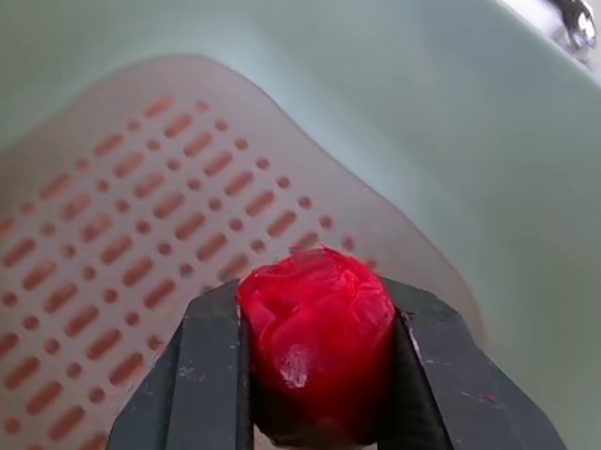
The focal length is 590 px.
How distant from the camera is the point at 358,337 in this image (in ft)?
0.242

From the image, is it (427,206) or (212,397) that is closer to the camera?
(212,397)

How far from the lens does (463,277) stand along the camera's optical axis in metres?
0.152

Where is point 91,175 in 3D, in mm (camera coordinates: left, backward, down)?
(55, -152, -13)

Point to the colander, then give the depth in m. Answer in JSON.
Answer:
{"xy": [57, 307], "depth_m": 0.141}

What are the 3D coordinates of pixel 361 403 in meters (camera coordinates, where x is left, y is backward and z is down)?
(-0.008, -0.075, 0.023)

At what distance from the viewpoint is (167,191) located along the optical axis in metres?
0.155

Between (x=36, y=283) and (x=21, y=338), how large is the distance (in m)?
0.014

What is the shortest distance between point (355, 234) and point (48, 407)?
87 millimetres

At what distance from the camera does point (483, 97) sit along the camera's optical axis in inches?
4.83

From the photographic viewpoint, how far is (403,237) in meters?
0.157

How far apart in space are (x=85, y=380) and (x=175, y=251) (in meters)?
0.039

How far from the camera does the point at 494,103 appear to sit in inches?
4.81

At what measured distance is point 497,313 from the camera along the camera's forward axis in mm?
147

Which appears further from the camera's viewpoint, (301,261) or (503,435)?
(301,261)

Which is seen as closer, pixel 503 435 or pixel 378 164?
pixel 503 435

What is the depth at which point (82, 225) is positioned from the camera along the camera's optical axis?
149mm

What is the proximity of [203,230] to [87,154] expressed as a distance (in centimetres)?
3.7
